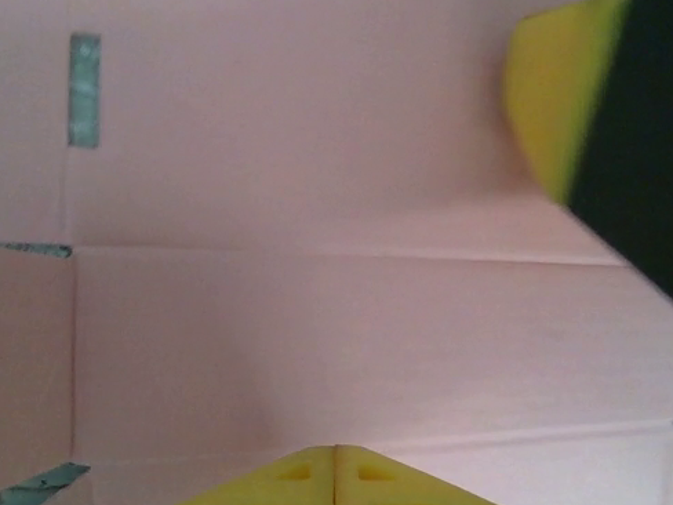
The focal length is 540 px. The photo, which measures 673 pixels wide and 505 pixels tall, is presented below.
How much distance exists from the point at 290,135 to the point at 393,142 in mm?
23

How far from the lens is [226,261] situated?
4.20 inches

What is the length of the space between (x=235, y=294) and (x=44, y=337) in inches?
1.37

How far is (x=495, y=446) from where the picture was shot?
0.422 feet

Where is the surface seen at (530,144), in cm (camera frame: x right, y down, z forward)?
(3.7, -2.0, 10.4)

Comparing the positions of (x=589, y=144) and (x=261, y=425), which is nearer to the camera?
(x=589, y=144)

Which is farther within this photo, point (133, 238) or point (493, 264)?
point (493, 264)

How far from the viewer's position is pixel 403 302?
0.119 m

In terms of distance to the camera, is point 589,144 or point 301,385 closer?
point 589,144

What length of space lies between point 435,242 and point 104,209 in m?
0.069

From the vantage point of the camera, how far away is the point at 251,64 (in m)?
0.107

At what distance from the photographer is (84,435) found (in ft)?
0.326

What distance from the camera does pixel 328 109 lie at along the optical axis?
0.112 metres

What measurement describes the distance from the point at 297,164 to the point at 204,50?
2.8 cm

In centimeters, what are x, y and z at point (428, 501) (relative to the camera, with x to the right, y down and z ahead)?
(1.2, 3.2, 6.9)

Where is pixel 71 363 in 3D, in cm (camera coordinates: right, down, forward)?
(-4.9, 2.0, 9.7)

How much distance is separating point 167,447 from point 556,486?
97 mm

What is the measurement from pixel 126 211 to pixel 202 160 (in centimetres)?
1.7

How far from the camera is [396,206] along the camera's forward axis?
0.387 feet

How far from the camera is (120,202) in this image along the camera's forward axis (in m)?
0.100

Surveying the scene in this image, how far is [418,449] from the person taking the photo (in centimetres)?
12.2
